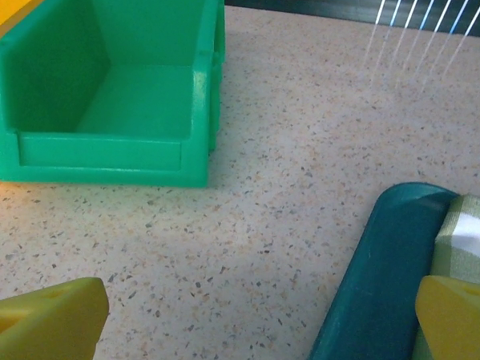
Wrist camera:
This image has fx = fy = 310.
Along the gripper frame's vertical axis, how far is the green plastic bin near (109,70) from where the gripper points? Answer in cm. 3.4 cm up
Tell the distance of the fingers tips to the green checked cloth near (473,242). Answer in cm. 15.1 cm
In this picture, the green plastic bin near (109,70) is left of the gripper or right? Left
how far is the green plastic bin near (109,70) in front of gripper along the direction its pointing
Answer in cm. 23.4 cm
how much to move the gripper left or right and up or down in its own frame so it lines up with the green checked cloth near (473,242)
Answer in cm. 12.3 cm to the right; 4.1 cm down
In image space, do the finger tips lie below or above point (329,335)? Above
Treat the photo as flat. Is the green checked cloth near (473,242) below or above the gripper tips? Above
